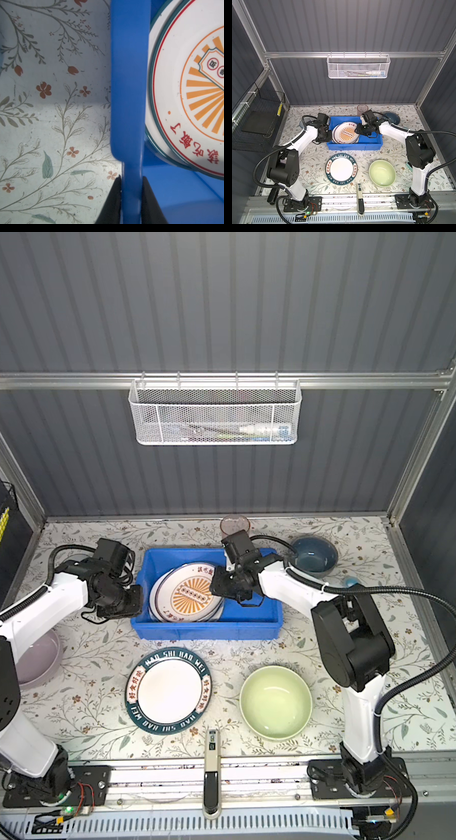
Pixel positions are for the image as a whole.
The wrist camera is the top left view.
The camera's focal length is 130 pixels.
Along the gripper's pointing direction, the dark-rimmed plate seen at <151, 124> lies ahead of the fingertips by 0.056 m.
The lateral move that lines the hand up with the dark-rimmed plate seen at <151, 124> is 0.024 m right.
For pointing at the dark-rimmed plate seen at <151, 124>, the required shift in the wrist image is up.
